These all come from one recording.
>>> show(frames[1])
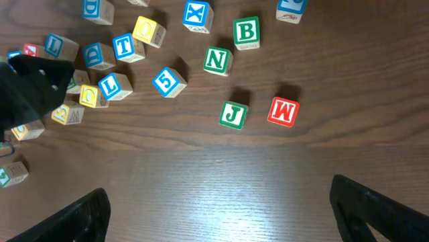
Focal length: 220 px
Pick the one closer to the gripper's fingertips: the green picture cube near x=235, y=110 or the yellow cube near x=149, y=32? the green picture cube
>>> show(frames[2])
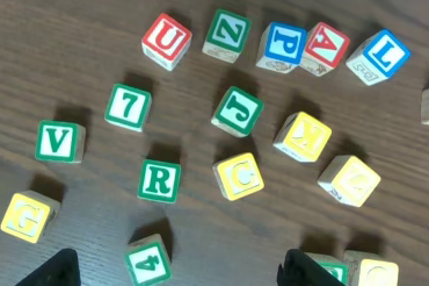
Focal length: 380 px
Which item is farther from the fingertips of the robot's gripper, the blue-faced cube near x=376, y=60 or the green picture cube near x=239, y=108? the blue-faced cube
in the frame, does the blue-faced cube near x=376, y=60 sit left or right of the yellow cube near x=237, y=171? right
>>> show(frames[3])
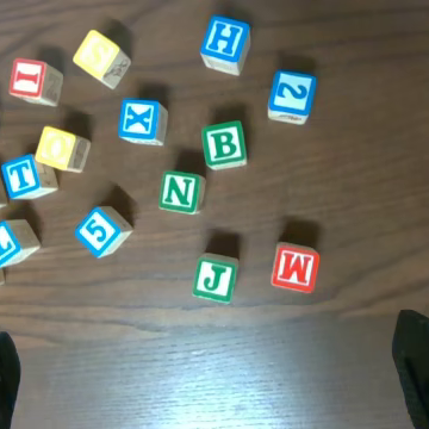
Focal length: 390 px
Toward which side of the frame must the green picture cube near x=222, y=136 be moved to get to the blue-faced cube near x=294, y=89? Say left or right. right
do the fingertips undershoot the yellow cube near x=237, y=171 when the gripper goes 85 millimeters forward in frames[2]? yes
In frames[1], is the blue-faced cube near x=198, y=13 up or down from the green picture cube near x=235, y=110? up
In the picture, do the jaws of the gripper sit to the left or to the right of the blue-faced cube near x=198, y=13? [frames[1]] right
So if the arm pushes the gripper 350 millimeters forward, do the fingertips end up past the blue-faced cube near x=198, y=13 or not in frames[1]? yes
